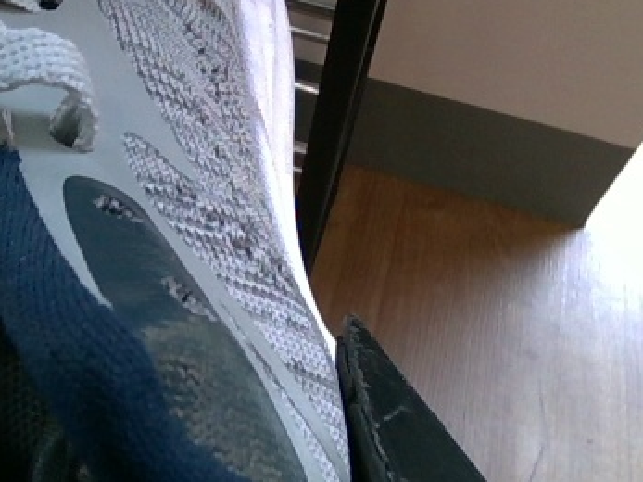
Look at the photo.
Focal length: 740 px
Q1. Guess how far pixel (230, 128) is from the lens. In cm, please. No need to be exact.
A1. 11 cm

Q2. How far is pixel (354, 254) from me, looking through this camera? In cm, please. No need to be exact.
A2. 71 cm

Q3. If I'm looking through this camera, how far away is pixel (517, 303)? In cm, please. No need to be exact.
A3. 71 cm

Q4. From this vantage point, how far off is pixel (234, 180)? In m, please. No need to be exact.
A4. 0.10 m

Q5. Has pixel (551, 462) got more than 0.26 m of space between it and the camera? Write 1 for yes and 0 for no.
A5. 1

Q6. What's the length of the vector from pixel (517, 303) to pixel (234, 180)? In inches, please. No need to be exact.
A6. 26 in

